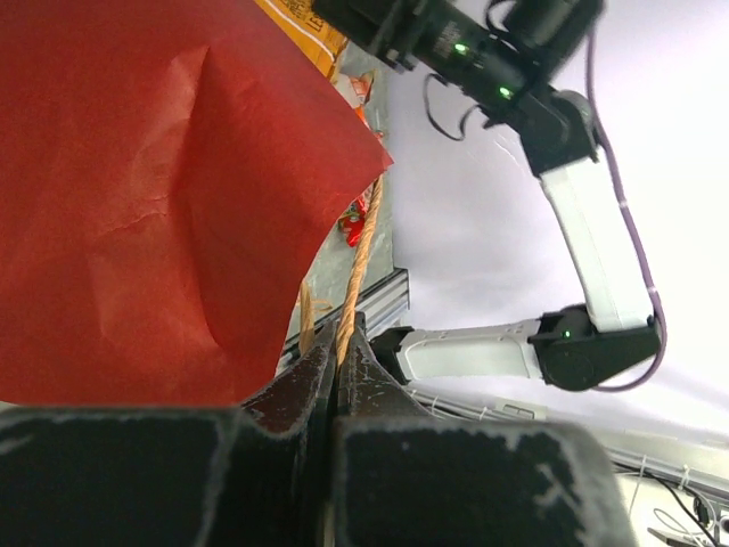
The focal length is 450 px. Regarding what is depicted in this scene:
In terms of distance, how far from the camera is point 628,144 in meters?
0.67

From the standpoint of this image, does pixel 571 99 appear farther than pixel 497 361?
No

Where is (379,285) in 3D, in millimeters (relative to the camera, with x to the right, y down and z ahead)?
(32, 17, 874)

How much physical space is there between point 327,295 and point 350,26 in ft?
1.31

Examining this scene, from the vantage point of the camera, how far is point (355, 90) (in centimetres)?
63.0

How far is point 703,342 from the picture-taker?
2.348 ft

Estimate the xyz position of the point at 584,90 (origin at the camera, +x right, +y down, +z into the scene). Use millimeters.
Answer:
(340, -285, 678)

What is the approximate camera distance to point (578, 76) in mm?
676

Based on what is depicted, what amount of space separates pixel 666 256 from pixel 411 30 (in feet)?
1.84

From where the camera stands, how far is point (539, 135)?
0.40 m

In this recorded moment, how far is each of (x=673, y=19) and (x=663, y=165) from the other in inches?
7.64

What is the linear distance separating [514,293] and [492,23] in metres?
0.54

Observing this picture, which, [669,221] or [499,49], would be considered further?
[669,221]

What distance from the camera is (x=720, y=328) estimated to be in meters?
0.70

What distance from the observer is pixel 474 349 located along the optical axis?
54.9 cm

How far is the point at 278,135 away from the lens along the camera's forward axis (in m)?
0.18

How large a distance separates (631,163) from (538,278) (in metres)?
0.24

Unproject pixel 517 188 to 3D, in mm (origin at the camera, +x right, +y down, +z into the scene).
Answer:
(270, -154, 778)

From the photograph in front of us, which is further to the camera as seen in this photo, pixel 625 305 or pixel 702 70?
pixel 702 70

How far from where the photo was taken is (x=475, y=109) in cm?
77.1

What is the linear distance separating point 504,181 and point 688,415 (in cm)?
52.2

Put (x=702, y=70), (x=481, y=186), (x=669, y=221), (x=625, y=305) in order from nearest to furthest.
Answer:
1. (x=625, y=305)
2. (x=702, y=70)
3. (x=669, y=221)
4. (x=481, y=186)

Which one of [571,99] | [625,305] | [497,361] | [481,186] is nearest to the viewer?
[571,99]
